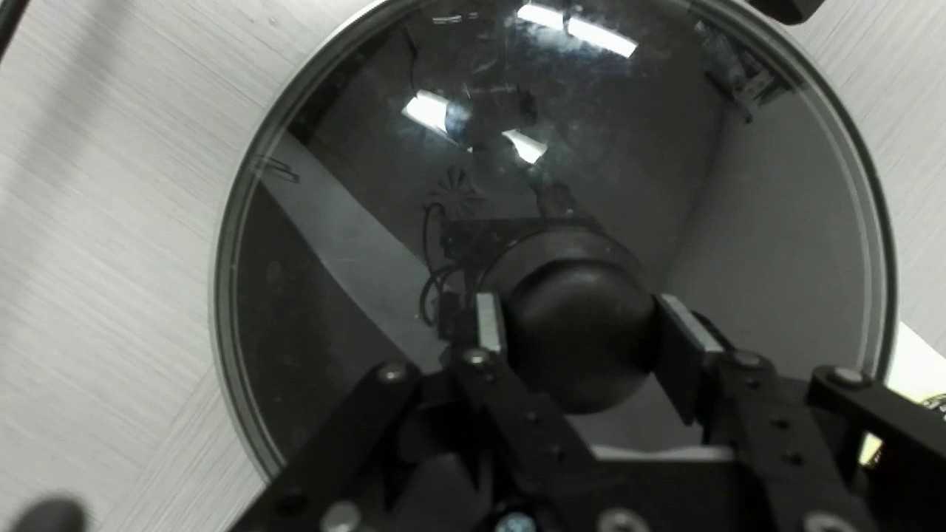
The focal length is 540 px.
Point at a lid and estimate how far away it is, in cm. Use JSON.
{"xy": [635, 120], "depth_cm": 21.0}
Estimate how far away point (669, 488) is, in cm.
9.0
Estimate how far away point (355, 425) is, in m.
0.10
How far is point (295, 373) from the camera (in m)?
0.22
